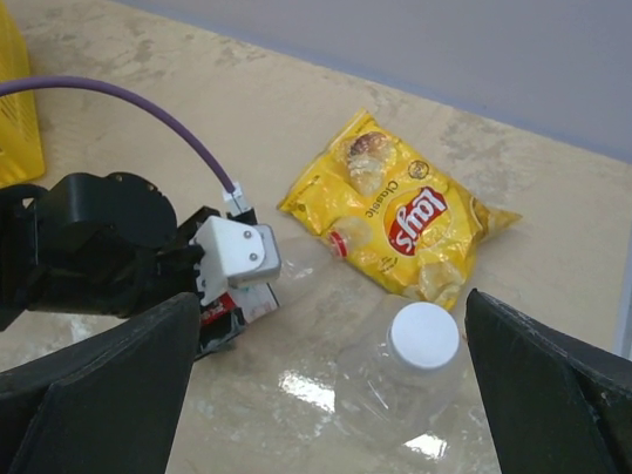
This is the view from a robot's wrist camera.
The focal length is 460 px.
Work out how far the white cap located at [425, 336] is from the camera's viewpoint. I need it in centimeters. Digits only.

25.6

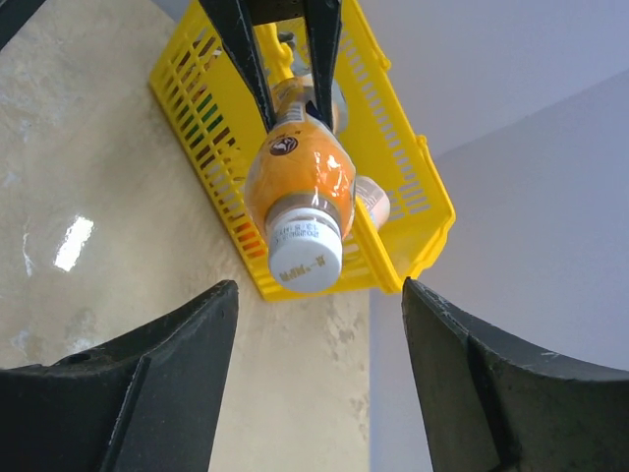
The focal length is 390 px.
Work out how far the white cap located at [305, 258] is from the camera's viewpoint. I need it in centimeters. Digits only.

15.8

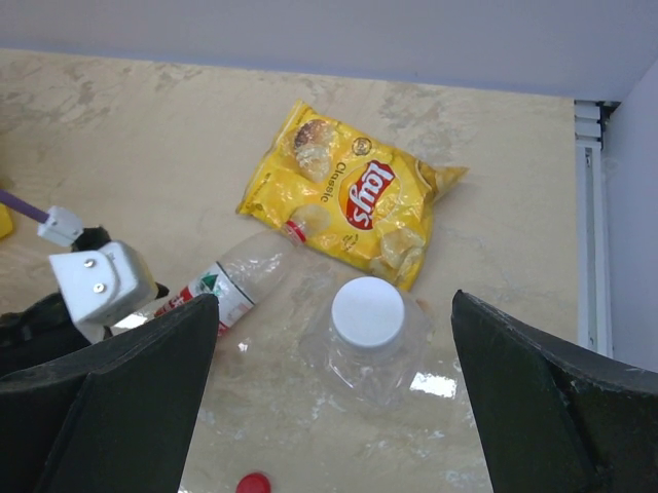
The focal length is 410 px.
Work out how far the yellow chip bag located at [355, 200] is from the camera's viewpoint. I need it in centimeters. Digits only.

46.7

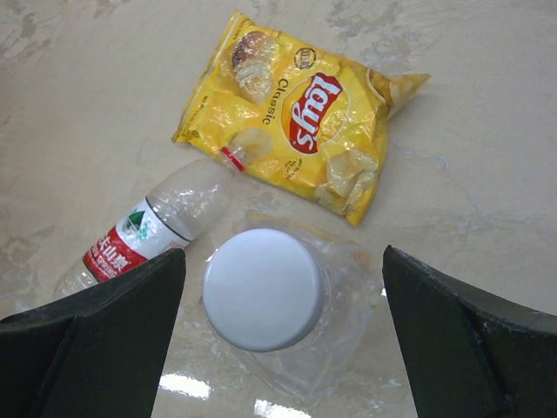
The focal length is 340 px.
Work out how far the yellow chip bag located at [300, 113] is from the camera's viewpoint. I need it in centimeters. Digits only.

34.6

